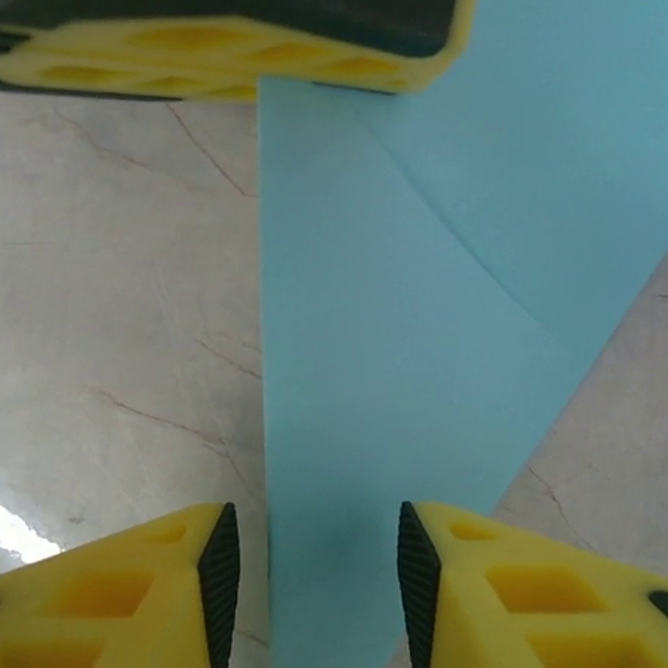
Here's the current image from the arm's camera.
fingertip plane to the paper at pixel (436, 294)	40 mm
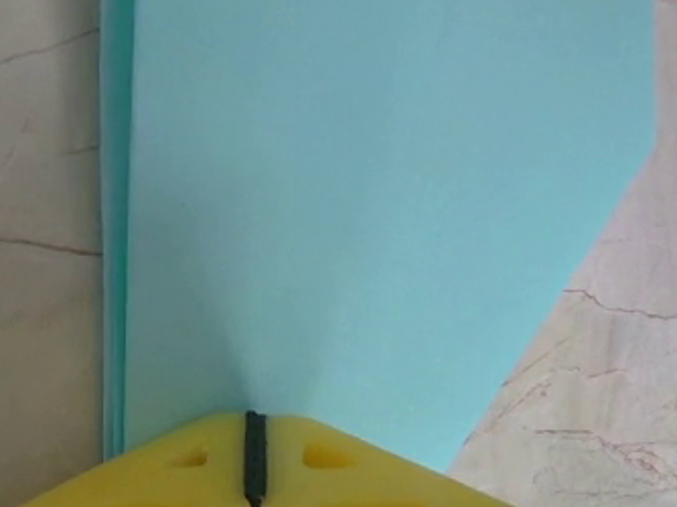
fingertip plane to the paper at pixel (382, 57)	30 mm
